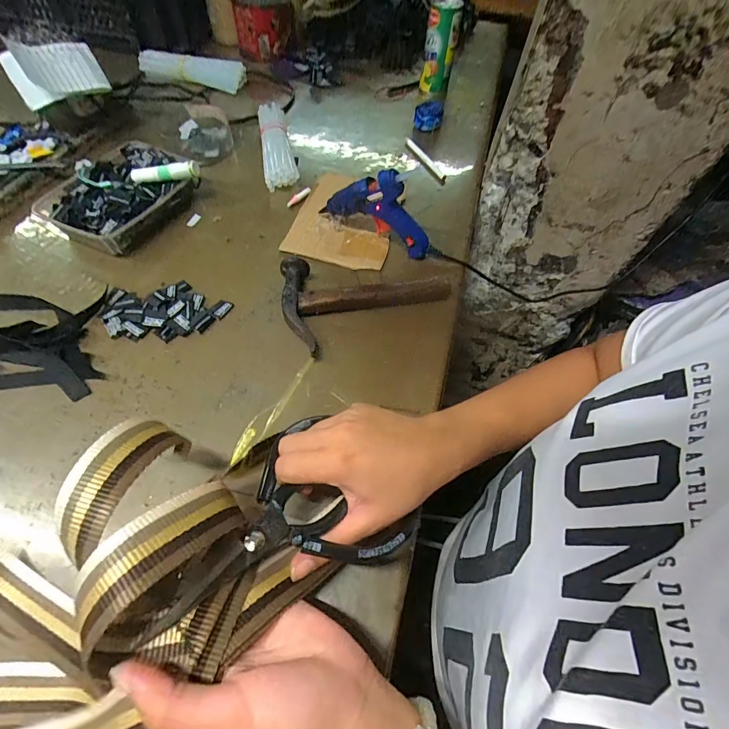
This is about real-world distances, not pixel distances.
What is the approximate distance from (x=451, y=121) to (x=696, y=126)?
41.3 cm

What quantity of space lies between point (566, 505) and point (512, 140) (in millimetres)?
435

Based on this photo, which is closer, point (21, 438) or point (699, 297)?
point (699, 297)

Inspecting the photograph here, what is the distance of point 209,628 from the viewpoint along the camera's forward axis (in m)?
0.205

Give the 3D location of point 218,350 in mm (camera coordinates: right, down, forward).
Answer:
(-148, -14, 400)

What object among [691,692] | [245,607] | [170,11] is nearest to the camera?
[691,692]

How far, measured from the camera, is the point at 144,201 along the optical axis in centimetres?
47.4

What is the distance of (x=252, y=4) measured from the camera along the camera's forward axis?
29.80 inches

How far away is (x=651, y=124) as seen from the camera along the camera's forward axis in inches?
15.04

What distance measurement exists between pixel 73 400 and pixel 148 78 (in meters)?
0.672

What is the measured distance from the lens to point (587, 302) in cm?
58.5

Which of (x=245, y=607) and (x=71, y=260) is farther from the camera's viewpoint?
(x=71, y=260)

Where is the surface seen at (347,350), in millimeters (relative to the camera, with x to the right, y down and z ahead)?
(-18, -15, 413)

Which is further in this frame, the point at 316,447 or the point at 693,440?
the point at 316,447

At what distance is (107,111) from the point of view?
0.587 metres

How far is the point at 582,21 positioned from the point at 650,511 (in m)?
0.398

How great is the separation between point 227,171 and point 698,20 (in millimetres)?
526

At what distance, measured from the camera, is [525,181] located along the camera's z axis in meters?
0.475

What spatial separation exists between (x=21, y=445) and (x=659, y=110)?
2.145ft

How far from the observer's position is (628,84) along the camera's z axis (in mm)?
364

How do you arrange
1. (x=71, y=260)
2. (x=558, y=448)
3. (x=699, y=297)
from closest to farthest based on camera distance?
1. (x=558, y=448)
2. (x=699, y=297)
3. (x=71, y=260)

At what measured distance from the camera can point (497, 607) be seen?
0.236 meters

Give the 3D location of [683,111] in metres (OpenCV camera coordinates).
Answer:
(0.298, -0.236, 0.367)
